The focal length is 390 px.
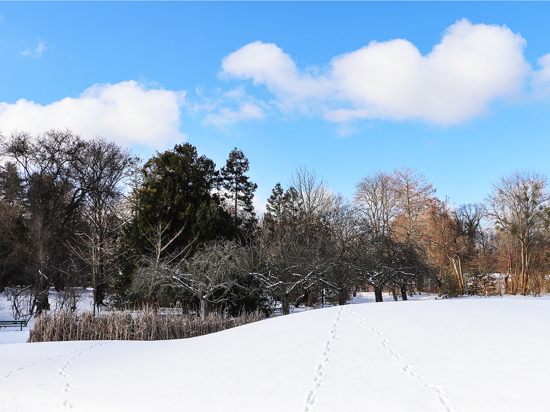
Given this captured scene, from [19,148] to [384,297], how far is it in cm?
2583

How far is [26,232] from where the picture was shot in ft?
77.4

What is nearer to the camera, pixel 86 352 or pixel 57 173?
pixel 86 352

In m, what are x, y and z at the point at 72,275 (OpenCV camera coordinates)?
(-11.15, 3.86, 22.22)

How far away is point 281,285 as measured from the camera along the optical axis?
623 inches

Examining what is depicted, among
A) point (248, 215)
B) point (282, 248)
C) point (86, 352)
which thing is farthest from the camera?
point (248, 215)

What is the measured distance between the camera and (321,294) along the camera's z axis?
2163 centimetres

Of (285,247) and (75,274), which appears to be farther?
(75,274)

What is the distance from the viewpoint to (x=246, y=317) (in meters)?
14.0

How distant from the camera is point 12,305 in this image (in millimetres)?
20306

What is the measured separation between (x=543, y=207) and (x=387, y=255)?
13260 mm

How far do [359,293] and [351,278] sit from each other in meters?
15.0

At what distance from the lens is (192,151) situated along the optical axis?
21.3 m

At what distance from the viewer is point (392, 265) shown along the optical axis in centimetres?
1742

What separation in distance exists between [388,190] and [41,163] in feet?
84.5

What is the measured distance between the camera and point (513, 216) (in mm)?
25328

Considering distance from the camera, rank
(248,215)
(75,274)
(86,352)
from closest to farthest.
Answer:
1. (86,352)
2. (75,274)
3. (248,215)

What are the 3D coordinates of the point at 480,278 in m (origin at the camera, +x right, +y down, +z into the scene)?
(13.36, 4.68, 24.71)

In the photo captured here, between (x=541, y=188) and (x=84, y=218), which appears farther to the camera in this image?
(x=84, y=218)

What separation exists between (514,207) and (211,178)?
19563 mm

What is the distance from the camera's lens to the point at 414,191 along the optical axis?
33176 millimetres

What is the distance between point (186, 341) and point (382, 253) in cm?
1056

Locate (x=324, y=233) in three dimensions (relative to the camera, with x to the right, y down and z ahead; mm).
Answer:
(2993, 1675, 23252)
